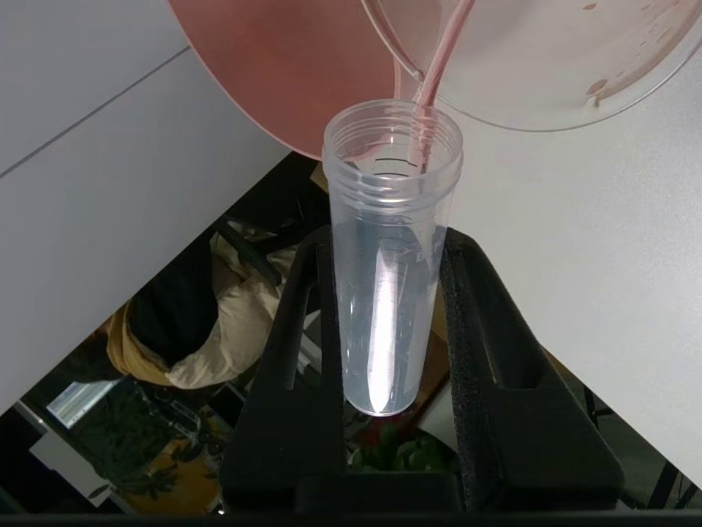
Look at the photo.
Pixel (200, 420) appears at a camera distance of 2.440 m.
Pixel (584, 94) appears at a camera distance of 0.111 m.
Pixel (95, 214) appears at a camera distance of 0.467 m.
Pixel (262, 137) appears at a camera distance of 0.692 m.
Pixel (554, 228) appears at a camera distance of 0.291 m.
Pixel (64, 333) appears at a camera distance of 0.601 m.
